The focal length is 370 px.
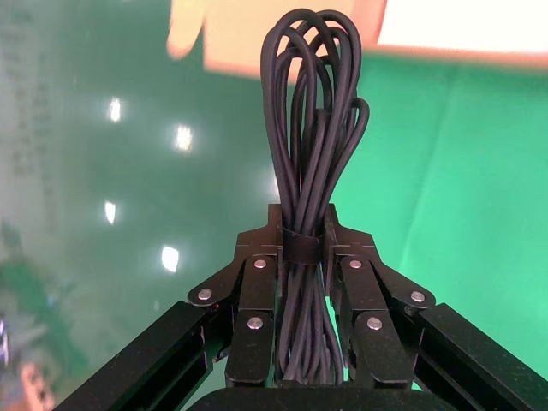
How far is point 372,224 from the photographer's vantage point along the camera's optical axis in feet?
1.26

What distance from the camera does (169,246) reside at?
64.5 cm

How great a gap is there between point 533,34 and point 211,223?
0.43m

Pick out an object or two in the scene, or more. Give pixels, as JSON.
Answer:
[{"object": "data cable", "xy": [313, 128]}]

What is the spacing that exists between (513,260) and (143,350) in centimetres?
31.8

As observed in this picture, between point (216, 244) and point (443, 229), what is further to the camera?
point (216, 244)

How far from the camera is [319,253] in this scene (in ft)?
0.49

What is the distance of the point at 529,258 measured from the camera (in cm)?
29.8

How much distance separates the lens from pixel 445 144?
326 mm

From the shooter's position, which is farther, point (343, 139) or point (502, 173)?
point (502, 173)

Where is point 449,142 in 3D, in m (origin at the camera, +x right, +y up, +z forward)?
(0.155, 0.055, 0.323)

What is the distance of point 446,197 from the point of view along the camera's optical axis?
33.2cm

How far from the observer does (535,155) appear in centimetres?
28.4

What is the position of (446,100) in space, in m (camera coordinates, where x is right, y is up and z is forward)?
(0.150, 0.091, 0.319)

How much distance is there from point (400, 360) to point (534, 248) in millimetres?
280

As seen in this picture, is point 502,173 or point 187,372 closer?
point 187,372

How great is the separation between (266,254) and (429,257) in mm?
270

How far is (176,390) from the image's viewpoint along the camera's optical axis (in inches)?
3.67
